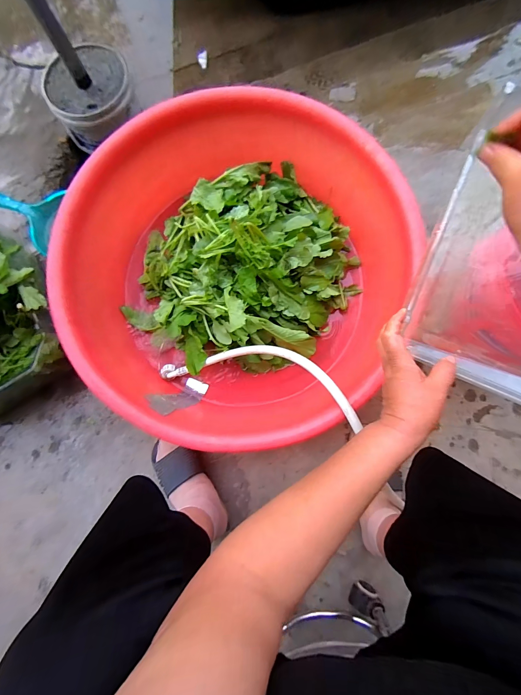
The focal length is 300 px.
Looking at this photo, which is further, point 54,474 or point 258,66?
point 258,66

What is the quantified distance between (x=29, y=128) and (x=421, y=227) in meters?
1.27

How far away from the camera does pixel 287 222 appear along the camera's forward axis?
69.2cm

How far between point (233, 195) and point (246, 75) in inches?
40.23

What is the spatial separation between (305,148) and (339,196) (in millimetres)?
127

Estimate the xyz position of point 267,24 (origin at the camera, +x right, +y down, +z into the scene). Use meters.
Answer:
(0.035, -1.544, 1.446)

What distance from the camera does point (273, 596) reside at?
0.884 ft

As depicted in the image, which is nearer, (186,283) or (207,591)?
(207,591)

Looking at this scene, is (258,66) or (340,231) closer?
(340,231)

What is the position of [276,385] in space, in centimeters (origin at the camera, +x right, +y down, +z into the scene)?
(3.8, 8.8, 71.5)

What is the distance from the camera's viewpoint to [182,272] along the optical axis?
0.64 metres

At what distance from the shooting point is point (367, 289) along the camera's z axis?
68.9cm

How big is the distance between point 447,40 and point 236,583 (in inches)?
74.23

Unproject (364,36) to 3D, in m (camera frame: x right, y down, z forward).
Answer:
(0.529, -1.585, 1.529)

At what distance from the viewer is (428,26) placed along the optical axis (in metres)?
1.17

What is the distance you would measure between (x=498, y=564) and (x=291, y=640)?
1.906 feet

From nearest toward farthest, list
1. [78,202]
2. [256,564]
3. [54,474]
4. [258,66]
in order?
[256,564], [78,202], [54,474], [258,66]

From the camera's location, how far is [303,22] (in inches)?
58.00

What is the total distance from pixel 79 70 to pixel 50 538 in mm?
1213

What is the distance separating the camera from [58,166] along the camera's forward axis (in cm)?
90.6

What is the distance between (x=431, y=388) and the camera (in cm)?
33.9

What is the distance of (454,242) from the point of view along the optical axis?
460 millimetres

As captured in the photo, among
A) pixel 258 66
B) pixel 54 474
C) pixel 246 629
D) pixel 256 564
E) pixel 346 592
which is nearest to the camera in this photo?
pixel 246 629
